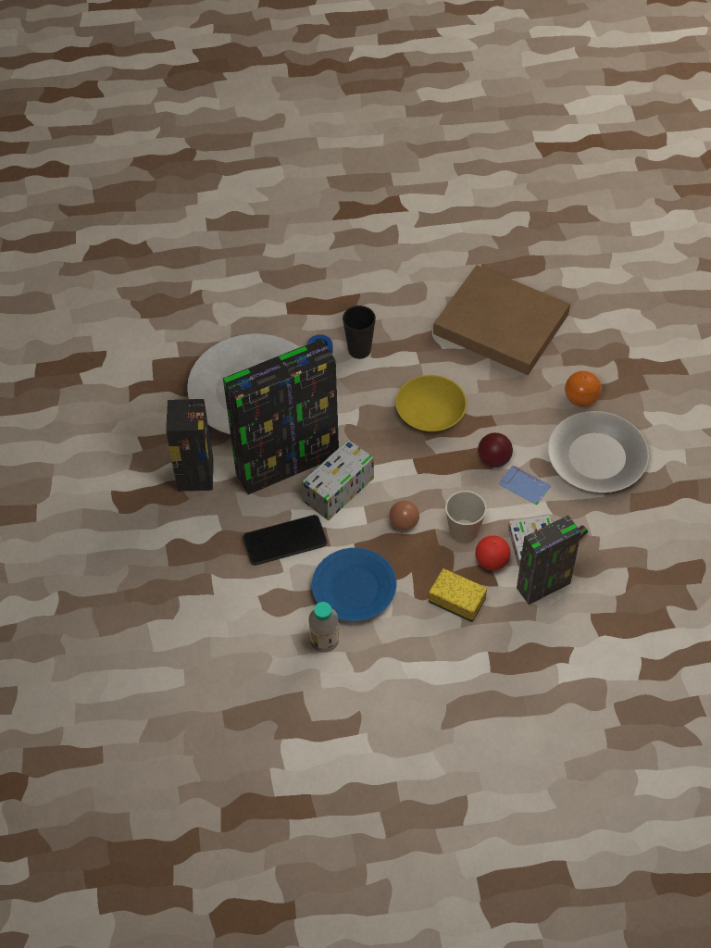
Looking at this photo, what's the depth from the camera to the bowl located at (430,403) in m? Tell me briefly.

Maybe 2.93 m.

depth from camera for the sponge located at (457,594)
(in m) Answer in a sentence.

It's 2.64 m away.

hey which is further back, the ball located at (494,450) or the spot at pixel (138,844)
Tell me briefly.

Probably the ball located at (494,450).

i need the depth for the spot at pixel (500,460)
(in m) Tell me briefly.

Roughly 2.80 m from the viewpoint.

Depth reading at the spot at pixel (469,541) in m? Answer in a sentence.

The spot at pixel (469,541) sits about 2.74 m away.

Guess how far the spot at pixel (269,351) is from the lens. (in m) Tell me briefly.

3.00 m from the camera.

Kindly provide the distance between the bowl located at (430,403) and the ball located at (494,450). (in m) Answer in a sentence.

I'd say 0.20 m.

